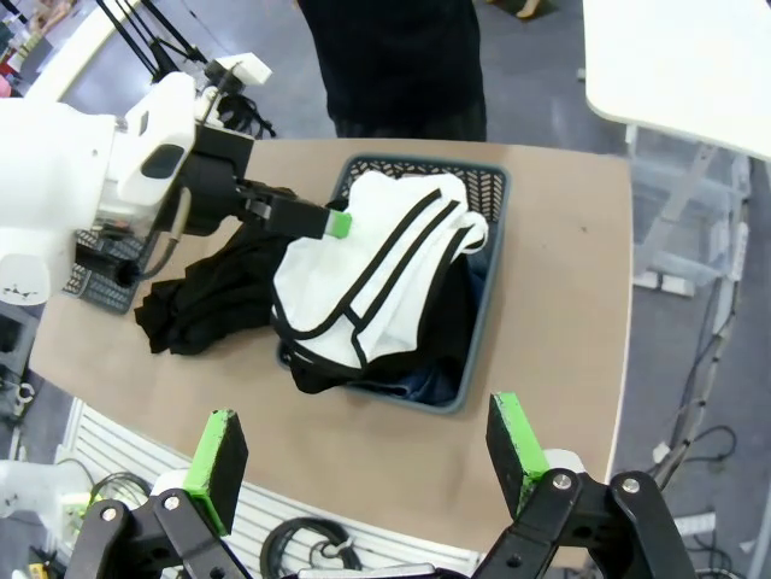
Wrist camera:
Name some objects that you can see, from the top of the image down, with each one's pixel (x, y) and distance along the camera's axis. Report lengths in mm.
black cloth: [383, 63]; 713 mm
white table: [700, 70]; 639 mm
black cloth: [470, 124]; 899 mm
gray plastic basket: [487, 186]; 547 mm
gray plastic basket: [94, 288]; 792 mm
black cloth: [224, 293]; 637 mm
white shirt: [359, 298]; 401 mm
black cloth: [445, 338]; 433 mm

